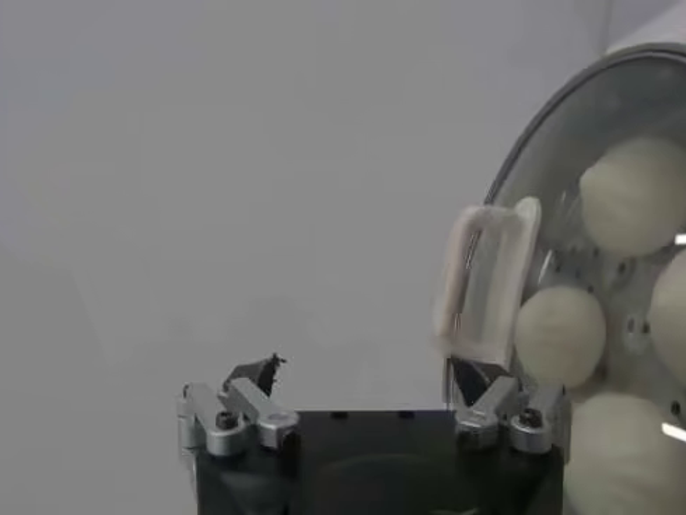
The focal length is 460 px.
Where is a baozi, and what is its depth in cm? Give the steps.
Position in the image: (640, 195)
Endpoints: (601, 157), (676, 231)
Size in the image = sqrt((676 - 601)^2 + (231 - 157)^2) = 105 px
Physical size: about 7.5 cm
Depth = focal length * physical size / size in the image = 460 * 7.5 / 105 = 32.9 cm
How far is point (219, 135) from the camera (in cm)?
55.7
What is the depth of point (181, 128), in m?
0.550
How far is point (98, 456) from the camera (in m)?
0.515
